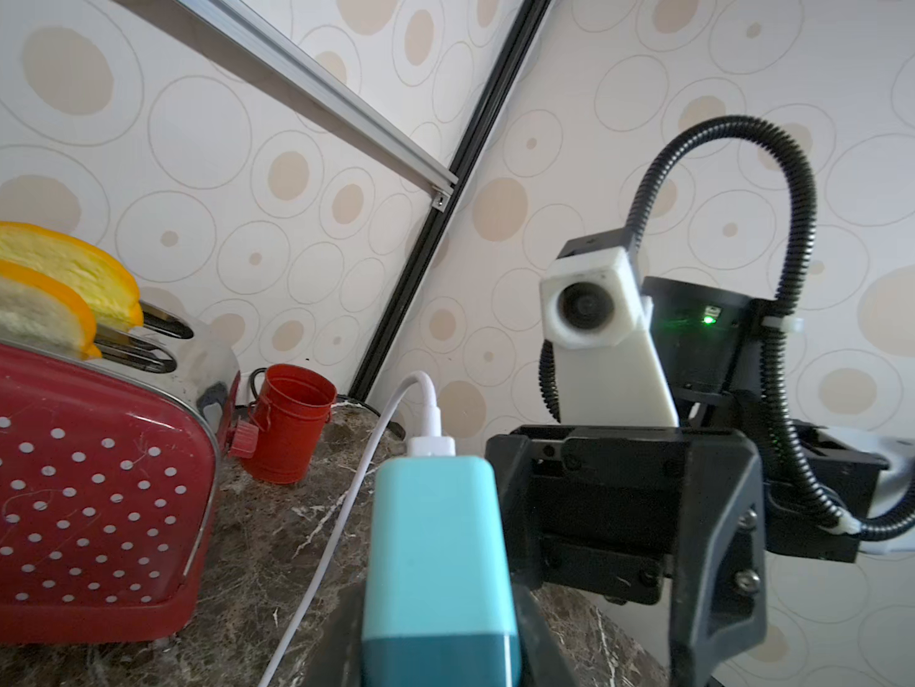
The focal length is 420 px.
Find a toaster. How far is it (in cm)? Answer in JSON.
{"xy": [25, 492], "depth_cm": 24.3}
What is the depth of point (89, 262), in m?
0.290
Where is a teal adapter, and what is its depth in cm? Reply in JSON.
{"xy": [435, 554], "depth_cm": 7.6}
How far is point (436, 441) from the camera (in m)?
0.101
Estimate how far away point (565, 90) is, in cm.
68.3
